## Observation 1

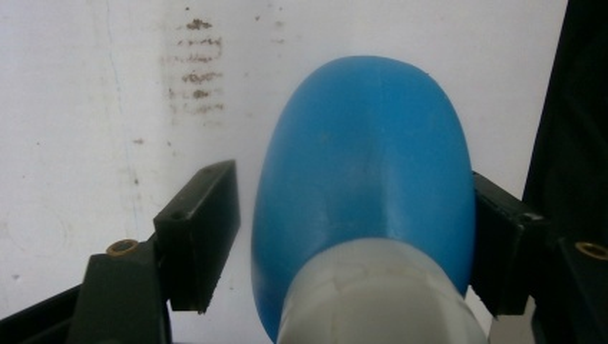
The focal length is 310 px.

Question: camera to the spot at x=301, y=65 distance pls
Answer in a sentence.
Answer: Its depth is about 8.4 in.

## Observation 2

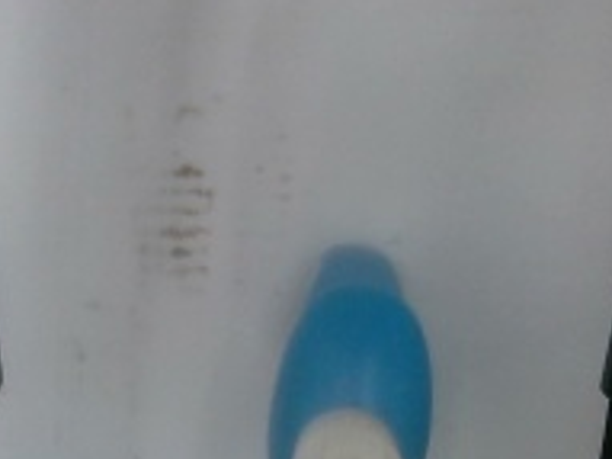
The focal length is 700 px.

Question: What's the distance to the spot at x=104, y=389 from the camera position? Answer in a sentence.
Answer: The depth is 15.7 in.

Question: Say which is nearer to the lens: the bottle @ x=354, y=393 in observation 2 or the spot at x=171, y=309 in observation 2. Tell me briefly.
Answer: Closer: the bottle @ x=354, y=393 in observation 2

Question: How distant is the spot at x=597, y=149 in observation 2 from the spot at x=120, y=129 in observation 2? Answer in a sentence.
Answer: That's roughly 10.0 in.

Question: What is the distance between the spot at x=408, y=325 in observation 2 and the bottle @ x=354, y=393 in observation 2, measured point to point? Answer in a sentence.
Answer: I get 1.3 in.

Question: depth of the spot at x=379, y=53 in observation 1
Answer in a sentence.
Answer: Its depth is about 8.2 in.

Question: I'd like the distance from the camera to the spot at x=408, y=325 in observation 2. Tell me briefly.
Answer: Close to 9.3 in.

